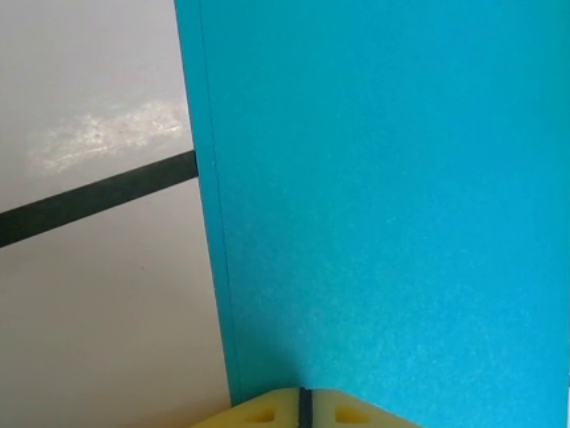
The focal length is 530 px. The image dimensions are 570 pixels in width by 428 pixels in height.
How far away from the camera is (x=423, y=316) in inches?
4.42

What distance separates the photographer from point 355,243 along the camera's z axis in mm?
99

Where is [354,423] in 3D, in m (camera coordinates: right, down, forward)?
(0.010, 0.031, 0.078)

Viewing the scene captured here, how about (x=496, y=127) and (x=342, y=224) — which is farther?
(x=496, y=127)

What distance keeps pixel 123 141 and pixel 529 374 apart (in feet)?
0.412

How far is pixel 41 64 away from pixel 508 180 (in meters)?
0.103

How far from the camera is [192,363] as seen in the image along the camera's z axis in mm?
82

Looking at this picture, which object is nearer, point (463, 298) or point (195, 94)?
point (195, 94)

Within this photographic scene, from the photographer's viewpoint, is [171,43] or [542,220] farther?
[542,220]

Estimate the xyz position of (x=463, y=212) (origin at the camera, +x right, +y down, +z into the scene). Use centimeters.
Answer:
(4.0, 0.0, 11.6)

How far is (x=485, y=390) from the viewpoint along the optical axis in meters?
0.130

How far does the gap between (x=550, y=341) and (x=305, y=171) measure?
10.1cm

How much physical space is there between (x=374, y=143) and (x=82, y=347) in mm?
61

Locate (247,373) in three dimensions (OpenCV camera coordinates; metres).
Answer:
(-0.006, 0.027, 0.088)

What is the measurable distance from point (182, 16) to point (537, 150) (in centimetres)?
9.7

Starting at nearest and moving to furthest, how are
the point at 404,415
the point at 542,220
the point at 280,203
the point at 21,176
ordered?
the point at 21,176 → the point at 280,203 → the point at 404,415 → the point at 542,220

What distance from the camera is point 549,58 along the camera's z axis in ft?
0.425

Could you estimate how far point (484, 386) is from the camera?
0.423 feet

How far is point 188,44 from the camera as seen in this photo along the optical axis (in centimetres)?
7.6

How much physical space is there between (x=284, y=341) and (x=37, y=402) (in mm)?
40

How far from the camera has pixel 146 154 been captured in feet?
0.243

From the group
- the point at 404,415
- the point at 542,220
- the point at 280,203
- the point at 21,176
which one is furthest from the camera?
the point at 542,220

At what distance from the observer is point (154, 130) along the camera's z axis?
74 millimetres
